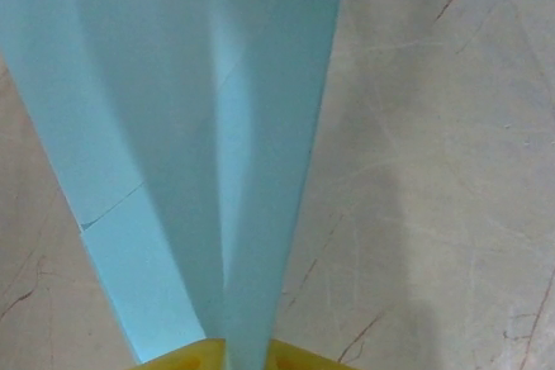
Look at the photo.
What is the forward (approach-axis) distance from the jaw tips to the creased light turquoise-blue paper plane? In mm, please. Just the number.
=> 46
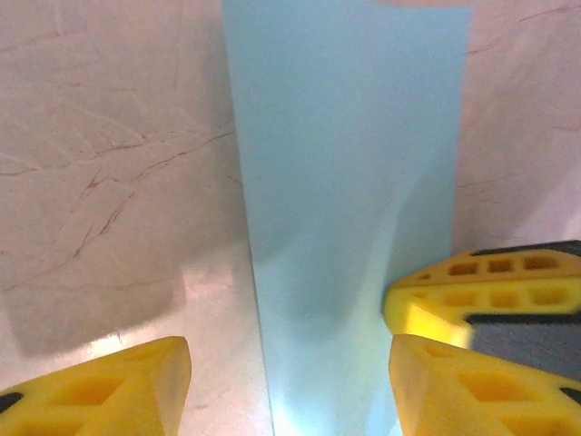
What is the forward (approach-axis) distance from the jaw tips to the paper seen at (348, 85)? In mm, please. Just the number.
=> 44
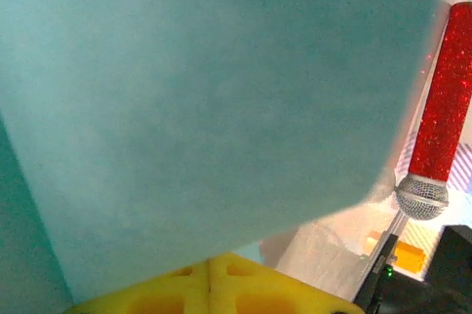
What is the forward (approach-axis) distance from the jaw tips to the red glittery cylinder seen at (465, 38)? In mm, please. Just the number.
=> 319
